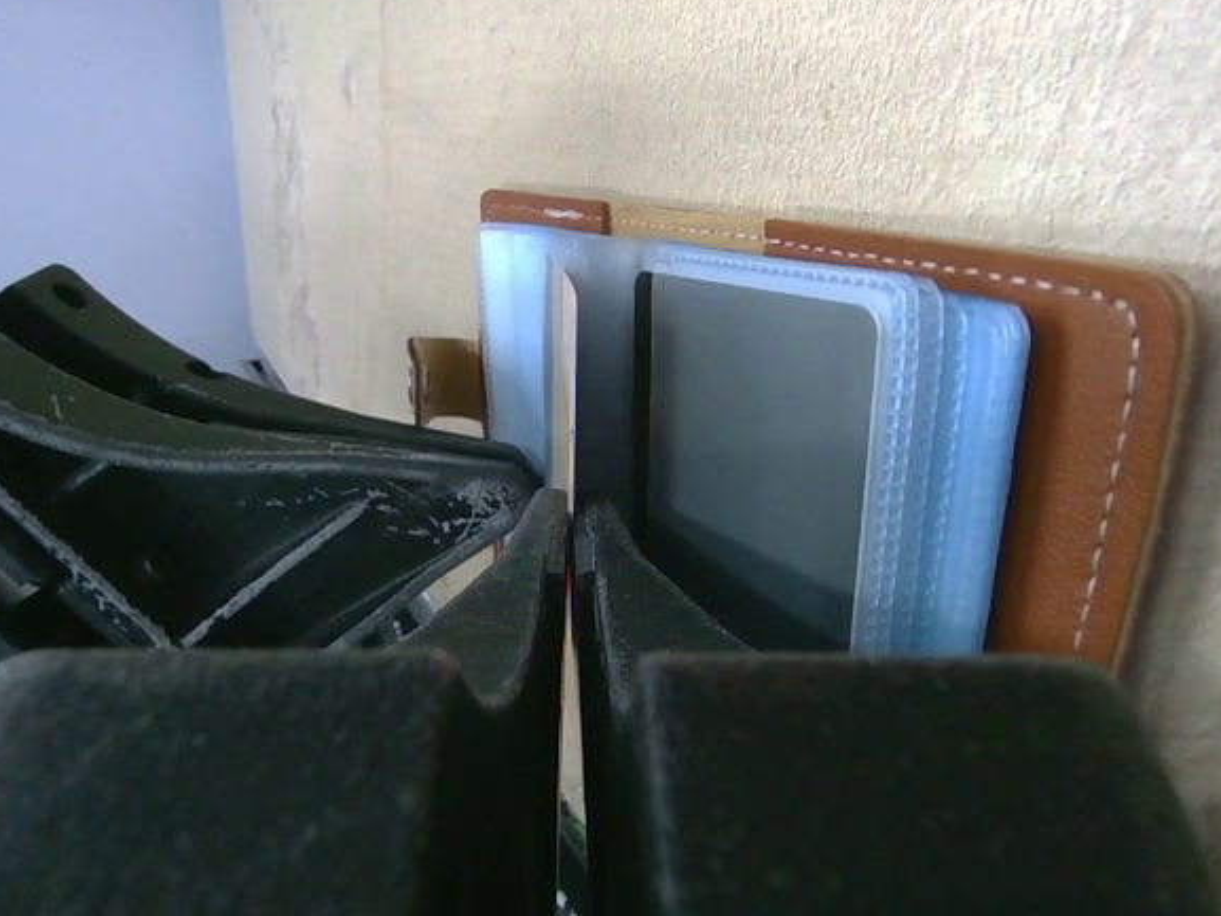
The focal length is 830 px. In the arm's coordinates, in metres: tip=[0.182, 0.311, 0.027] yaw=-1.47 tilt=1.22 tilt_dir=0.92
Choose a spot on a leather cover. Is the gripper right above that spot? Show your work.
Leather cover: pixel (1112, 324)
Going straight down, the gripper lands at: (659, 494)
Offset right in the picture ≈ 0.083 m
Offset up in the picture ≈ 0.039 m
Picture right, in the arm's axes = (cos(yaw), sin(yaw)) = (cos(-1.47), sin(-1.47)) = (0.101, -0.995)
Picture up, in the arm's axes = (-sin(yaw), cos(yaw)) = (0.995, 0.101)
Move = offset right × picture right + offset up × picture up = 0.083 × (0.101, -0.995) + 0.039 × (0.995, 0.101) = (0.047, -0.079) m
New position = tip + move = (0.182, 0.311) + (0.047, -0.079) = (0.229, 0.232) m
Length of the move = √(0.047² + (-0.079)²) = 0.092 m
Lined up (within 0.02 m)? 0.092 ≥ 0.02, so no
